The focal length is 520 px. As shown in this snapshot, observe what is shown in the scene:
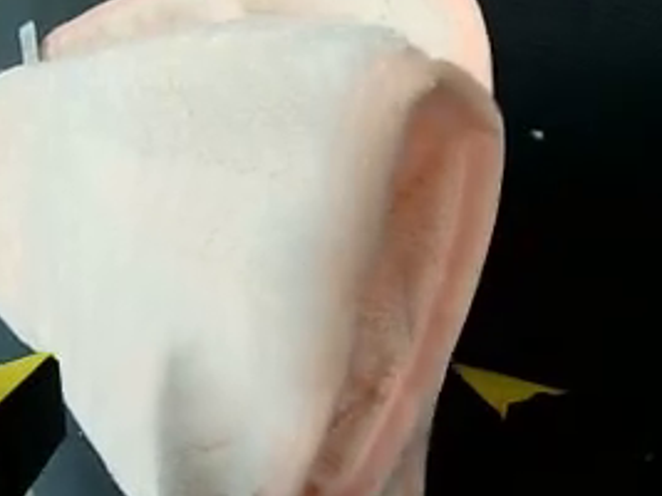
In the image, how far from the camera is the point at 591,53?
0.082 m

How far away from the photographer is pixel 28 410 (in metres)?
0.086

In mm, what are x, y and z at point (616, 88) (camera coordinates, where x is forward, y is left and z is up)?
(80, -52, 26)

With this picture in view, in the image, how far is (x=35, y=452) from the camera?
0.281 feet

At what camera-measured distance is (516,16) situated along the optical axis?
9.1cm

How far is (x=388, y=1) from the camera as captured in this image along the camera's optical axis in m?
0.106

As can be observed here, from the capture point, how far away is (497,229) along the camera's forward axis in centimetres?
10.1

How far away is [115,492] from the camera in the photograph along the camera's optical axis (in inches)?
10.99

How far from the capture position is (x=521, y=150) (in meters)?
0.096

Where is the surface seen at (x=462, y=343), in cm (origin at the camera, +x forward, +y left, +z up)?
(10.9, -2.8, -2.1)

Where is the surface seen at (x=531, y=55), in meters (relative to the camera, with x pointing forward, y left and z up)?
(0.091, -0.040, 0.035)

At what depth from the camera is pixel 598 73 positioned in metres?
0.082
